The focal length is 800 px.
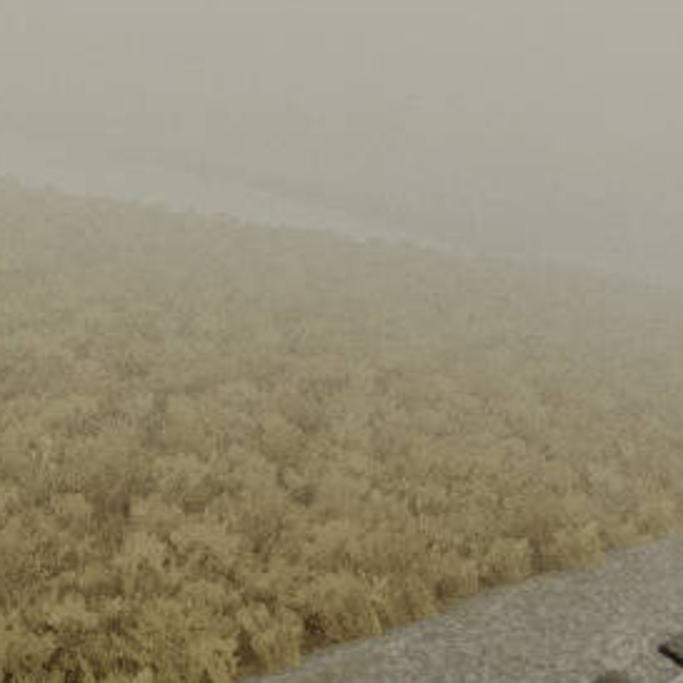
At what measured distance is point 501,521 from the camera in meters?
8.83

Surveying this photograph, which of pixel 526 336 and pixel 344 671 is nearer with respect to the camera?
pixel 344 671

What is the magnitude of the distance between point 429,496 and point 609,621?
3079 mm

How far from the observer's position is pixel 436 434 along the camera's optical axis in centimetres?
1219

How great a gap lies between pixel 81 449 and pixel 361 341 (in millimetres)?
8140

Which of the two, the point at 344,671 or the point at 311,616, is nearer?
the point at 344,671

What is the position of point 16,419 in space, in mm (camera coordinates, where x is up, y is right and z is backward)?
(-805, -3428, -9860)

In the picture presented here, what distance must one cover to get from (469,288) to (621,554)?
62.6ft

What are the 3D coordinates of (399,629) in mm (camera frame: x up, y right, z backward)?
(-2277, 521, -6635)

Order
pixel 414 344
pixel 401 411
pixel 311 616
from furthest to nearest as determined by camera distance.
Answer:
pixel 414 344 > pixel 401 411 > pixel 311 616

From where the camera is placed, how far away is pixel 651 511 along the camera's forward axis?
936cm

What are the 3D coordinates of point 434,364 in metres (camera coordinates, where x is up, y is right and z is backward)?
(-0.42, 1.85, -15.29)

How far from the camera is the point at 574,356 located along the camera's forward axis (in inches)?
754

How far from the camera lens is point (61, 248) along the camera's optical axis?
2006cm

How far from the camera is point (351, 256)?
2740 cm

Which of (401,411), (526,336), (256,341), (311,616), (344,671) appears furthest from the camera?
(526,336)

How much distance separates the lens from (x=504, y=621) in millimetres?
6685
